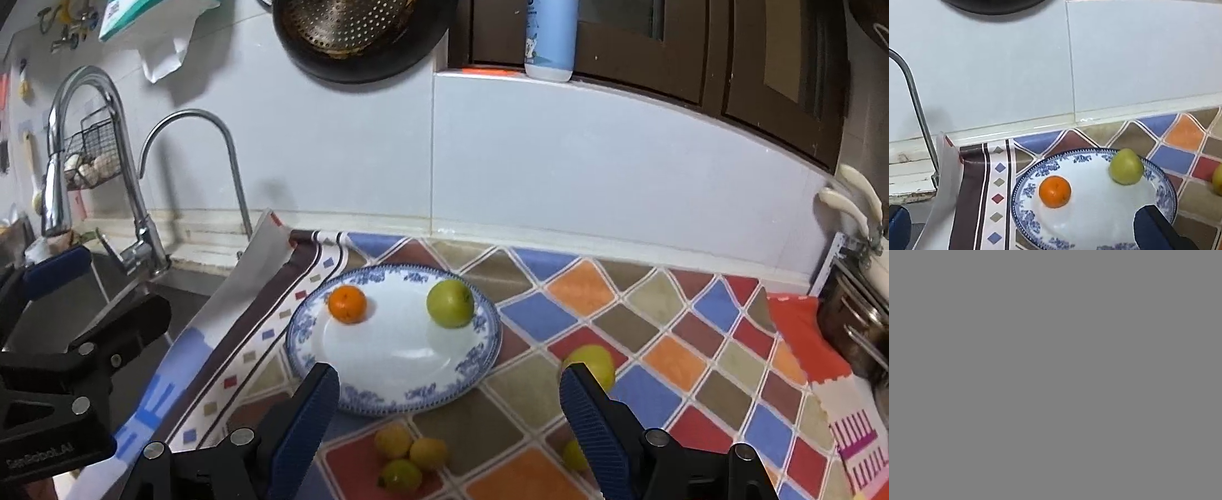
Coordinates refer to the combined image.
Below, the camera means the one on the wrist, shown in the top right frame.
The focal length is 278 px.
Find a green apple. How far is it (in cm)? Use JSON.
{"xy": [1125, 167], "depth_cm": 35.3}
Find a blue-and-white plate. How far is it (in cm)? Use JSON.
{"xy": [1094, 222], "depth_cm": 31.8}
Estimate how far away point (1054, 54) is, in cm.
41.7
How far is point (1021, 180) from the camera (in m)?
0.395
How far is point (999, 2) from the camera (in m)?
0.351
